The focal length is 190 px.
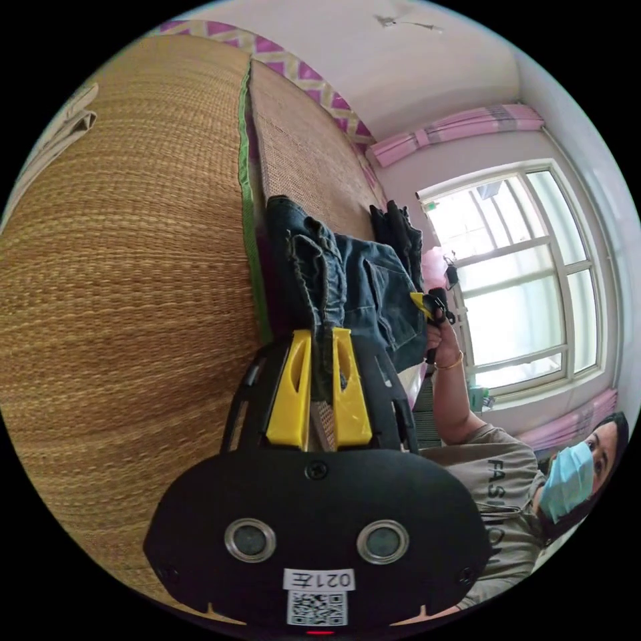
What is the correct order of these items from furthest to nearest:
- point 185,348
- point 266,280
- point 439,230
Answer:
point 439,230 → point 266,280 → point 185,348

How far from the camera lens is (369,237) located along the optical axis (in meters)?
1.01

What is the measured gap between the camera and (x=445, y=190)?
207.8 cm

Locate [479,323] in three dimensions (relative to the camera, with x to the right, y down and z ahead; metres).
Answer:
(2.444, -0.051, 2.328)

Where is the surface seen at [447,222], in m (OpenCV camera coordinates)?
(1.920, -1.598, 2.254)

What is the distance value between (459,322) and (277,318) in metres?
3.03

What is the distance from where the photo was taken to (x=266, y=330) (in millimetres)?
348

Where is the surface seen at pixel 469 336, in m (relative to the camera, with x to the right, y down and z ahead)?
(2.291, 0.146, 2.408)

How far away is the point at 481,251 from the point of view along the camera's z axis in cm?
208.2

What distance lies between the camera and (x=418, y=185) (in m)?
2.21

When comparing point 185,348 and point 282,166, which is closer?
point 185,348

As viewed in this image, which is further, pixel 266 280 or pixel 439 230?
pixel 439 230

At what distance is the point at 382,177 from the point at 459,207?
52.55 inches

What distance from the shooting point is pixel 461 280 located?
2365 mm

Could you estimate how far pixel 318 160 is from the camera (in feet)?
2.38

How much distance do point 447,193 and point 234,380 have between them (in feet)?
11.35

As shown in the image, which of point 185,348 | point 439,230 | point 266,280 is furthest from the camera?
point 439,230

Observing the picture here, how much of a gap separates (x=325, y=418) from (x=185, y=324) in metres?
0.32

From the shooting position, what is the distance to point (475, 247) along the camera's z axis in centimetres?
211.7

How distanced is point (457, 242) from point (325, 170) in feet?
8.44

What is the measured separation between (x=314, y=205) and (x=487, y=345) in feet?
10.53

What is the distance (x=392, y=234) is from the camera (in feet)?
3.67
